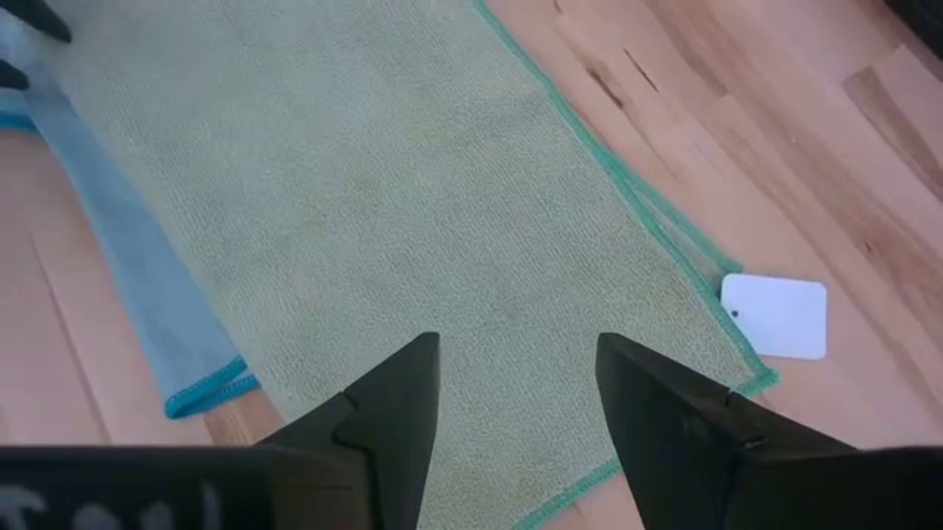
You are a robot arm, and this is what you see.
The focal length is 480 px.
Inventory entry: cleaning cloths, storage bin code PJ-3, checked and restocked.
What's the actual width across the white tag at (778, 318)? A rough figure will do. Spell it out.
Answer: four centimetres
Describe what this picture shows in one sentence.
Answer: A dark two-fingered gripper is held over a pale green cloth with a green edge, which lies partly over a blue cloth on a wooden surface, with a small white tag beside it.
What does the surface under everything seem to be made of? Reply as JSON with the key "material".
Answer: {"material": "wood"}
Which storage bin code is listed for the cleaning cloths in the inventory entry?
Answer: The storage bin code listed is PJ-3.
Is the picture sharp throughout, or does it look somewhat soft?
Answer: The picture looks somewhat soft, with fine detail slightly blurred.
